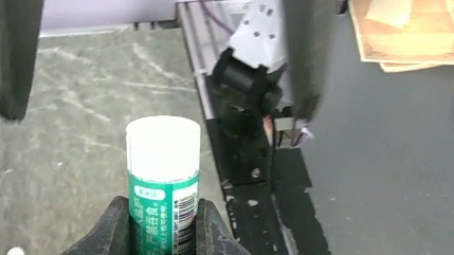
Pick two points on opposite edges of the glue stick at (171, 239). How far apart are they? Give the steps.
Physical span: about 1.4 cm
Endpoints: (132, 239), (194, 239)
Apparent span = 194 - 132 = 62 px
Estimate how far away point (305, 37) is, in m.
0.118
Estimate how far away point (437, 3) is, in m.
0.856
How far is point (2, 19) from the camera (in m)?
0.111
